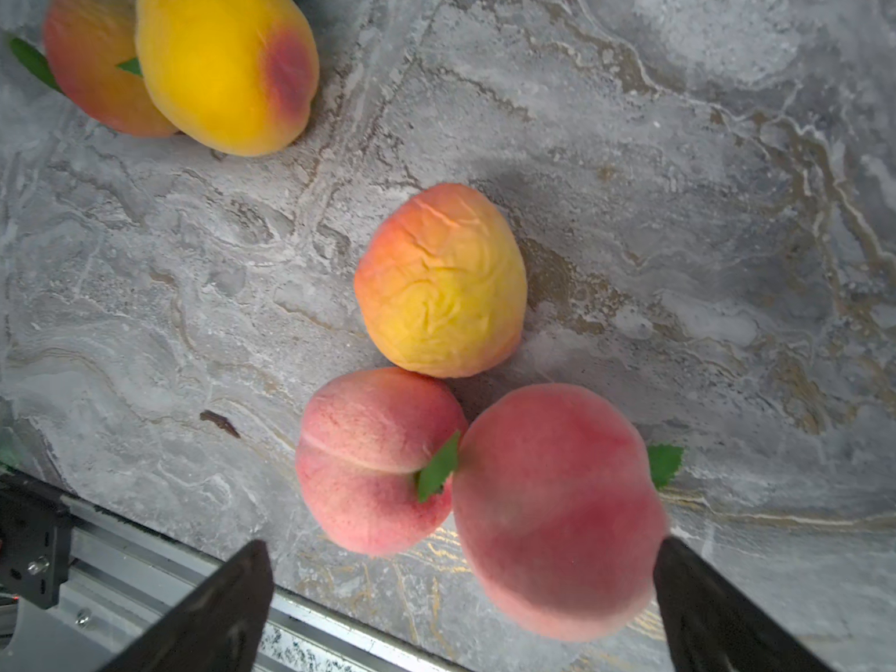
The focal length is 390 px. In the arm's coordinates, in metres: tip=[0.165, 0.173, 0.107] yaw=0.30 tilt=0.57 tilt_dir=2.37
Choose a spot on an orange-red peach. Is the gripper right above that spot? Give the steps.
Orange-red peach: at (560, 518)
Spot straight below the gripper: (495, 518)
Gap right in the picture ≈ 0.020 m
Gap up in the picture ≈ 0.002 m
Picture right, in the arm's axes = (cos(yaw), sin(yaw)) = (cos(0.30), sin(0.30)) = (0.955, 0.296)
Picture up, in the arm's axes = (-sin(yaw), cos(yaw)) = (-0.296, 0.955)
Move = gap right * picture right + gap up * picture up = 0.020 * (0.955, 0.296) + 0.002 * (-0.296, 0.955) = (0.019, 0.008) m
New position = tip + move = (0.165, 0.173) + (0.019, 0.008) = (0.184, 0.181) m
Length of the move = sqrt(0.019^2 + 0.008^2) = 0.021 m
Lined up (within 0.02 m)? 0.021 >= 0.02, so no
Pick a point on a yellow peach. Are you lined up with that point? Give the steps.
Yellow peach: at (440, 284)
Spot straight below the gripper: (495, 518)
Gap right in the picture ≈ -0.021 m
Gap up in the picture ≈ 0.069 m
Picture right, in the arm's axes = (cos(yaw), sin(yaw)) = (cos(0.30), sin(0.30)) = (0.955, 0.296)
Picture up, in the arm's axes = (-sin(yaw), cos(yaw)) = (-0.296, 0.955)
Move = gap right * picture right + gap up * picture up = -0.021 * (0.955, 0.296) + 0.069 * (-0.296, 0.955) = (-0.040, 0.060) m
New position = tip + move = (0.165, 0.173) + (-0.040, 0.060) = (0.125, 0.233) m
Length of the move = sqrt((-0.040)^2 + 0.060^2) = 0.072 m
Lined up (within 0.02 m)? 0.072 >= 0.02, so no
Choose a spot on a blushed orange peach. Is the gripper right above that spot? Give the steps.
Blushed orange peach: at (88, 27)
Spot straight below the gripper: (495, 518)
Gap right in the picture ≈ -0.220 m
Gap up in the picture ≈ 0.203 m
Picture right, in the arm's axes = (cos(yaw), sin(yaw)) = (cos(0.30), sin(0.30)) = (0.955, 0.296)
Picture up, in the arm's axes = (-sin(yaw), cos(yaw)) = (-0.296, 0.955)
Move = gap right * picture right + gap up * picture up = -0.220 * (0.955, 0.296) + 0.203 * (-0.296, 0.955) = (-0.270, 0.129) m
New position = tip + move = (0.165, 0.173) + (-0.270, 0.129) = (-0.105, 0.302) m
Length of the move = sqrt((-0.270)^2 + 0.129^2) = 0.299 m
Lined up (within 0.02 m)? 0.299 >= 0.02, so no
